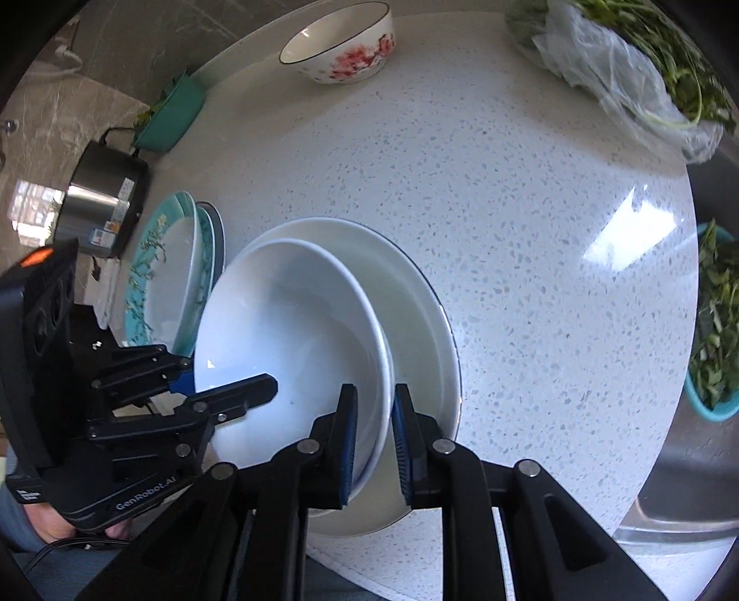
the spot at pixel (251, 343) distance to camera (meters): 0.157
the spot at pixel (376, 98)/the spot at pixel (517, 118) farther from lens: spot at pixel (376, 98)
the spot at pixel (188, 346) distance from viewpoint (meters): 0.201
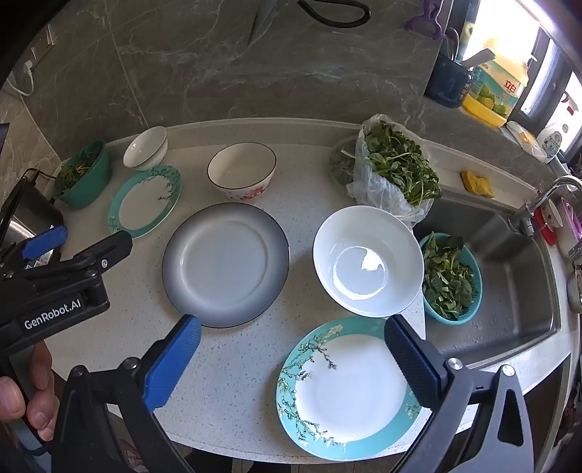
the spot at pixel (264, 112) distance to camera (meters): 0.380
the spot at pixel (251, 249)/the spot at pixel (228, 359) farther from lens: spot at pixel (251, 249)
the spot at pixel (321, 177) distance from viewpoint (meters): 0.397
